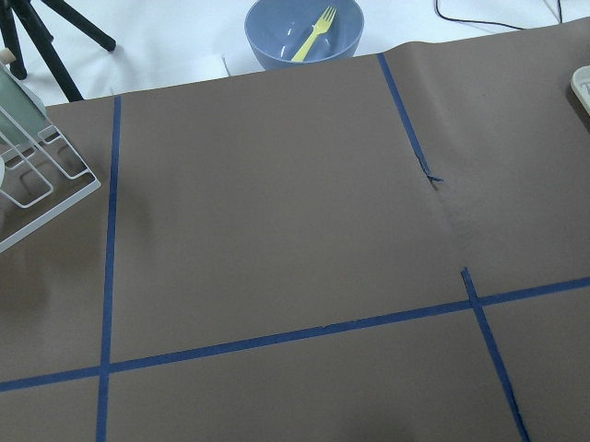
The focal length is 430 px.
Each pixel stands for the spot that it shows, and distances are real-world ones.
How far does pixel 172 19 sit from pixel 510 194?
28.34 inches

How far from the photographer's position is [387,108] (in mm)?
599

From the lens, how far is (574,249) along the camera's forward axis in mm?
487

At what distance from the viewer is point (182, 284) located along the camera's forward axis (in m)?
0.490

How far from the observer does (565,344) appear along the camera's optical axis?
1.439 ft

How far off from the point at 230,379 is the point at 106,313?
0.526 ft

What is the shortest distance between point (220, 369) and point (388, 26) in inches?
27.84

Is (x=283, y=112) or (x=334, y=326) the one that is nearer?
(x=334, y=326)

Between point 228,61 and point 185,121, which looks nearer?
point 185,121

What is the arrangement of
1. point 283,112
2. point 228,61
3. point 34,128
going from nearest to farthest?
point 34,128 → point 283,112 → point 228,61

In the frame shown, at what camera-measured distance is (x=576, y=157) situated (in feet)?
1.793

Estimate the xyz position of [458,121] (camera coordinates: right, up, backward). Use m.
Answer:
(0.222, 0.139, -0.583)

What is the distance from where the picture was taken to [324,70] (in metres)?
0.637

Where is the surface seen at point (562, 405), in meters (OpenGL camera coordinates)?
(0.259, -0.176, -0.412)

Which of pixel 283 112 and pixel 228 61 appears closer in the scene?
pixel 283 112

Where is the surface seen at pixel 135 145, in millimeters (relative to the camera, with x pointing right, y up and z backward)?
(-218, 108, -588)

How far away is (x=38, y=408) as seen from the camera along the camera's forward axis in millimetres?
434

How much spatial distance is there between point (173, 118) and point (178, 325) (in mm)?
299

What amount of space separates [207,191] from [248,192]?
52mm

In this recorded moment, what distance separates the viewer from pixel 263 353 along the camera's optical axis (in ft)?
1.476

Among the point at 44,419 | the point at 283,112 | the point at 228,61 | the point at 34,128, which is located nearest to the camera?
the point at 44,419

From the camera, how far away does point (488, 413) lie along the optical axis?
0.413m

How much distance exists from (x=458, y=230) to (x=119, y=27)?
767mm
